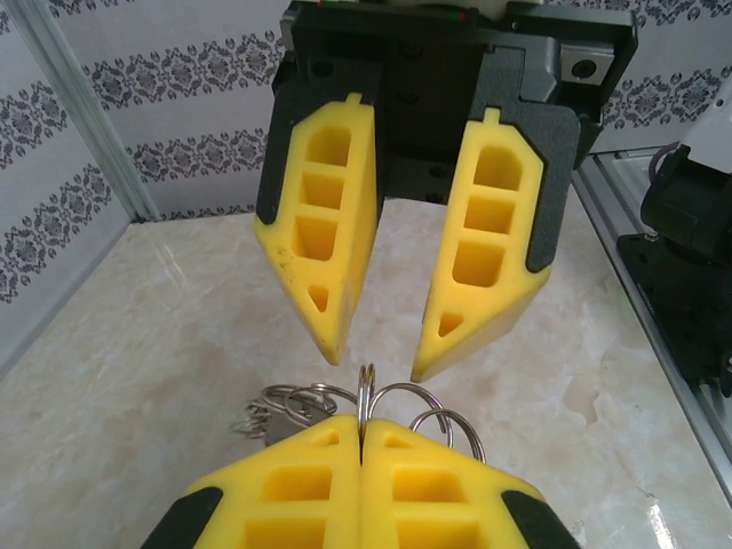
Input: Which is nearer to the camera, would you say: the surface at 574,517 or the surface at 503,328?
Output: the surface at 503,328
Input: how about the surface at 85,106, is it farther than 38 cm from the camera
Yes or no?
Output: yes
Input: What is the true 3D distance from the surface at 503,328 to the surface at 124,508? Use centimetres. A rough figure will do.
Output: 40 cm
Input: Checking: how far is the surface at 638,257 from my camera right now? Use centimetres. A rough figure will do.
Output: 48 cm
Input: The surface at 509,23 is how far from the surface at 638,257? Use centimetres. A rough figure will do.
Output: 45 cm
